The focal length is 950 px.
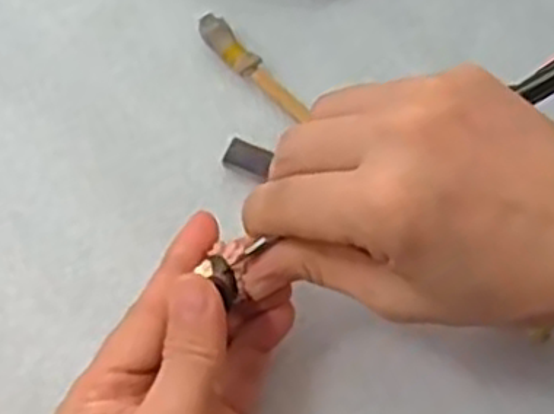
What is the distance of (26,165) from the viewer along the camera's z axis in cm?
37.9

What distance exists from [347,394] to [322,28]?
6.15 inches

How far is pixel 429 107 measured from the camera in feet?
0.87

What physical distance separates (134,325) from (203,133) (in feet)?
0.34

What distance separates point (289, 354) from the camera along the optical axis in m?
0.35

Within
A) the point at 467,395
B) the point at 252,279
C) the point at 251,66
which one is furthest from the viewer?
the point at 251,66

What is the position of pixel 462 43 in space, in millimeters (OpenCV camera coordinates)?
(80, -70, 405)

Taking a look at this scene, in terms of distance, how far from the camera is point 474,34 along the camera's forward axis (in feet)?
1.34

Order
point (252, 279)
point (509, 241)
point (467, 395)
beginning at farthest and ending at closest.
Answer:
point (467, 395), point (252, 279), point (509, 241)

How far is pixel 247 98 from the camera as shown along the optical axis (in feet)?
1.27

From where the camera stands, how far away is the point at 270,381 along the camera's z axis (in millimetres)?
345

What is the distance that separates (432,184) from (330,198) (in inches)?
1.15

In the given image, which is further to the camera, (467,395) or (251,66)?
(251,66)

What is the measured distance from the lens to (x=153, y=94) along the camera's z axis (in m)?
0.39

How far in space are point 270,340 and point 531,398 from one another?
9.7cm

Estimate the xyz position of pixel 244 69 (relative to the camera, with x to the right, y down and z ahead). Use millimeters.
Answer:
(-14, -57, 391)

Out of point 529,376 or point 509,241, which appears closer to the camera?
point 509,241

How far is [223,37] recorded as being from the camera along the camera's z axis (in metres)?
0.40

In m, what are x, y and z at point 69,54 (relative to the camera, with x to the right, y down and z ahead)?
(-0.088, -0.065, 0.398)

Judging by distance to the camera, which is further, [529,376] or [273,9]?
[273,9]

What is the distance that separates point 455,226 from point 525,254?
2.4 cm

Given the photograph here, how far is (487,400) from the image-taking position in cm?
34.7
